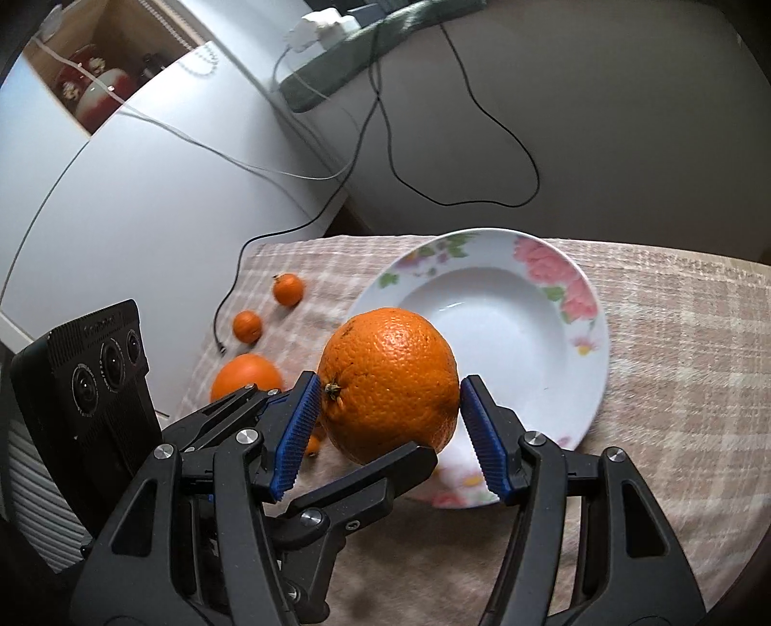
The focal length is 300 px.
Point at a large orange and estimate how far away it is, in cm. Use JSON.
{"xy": [386, 368], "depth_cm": 10.0}
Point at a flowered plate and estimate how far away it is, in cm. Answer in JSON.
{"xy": [520, 318], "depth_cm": 17.5}
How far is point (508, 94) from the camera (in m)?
0.32
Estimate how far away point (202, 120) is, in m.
0.39
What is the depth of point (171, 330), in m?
0.41
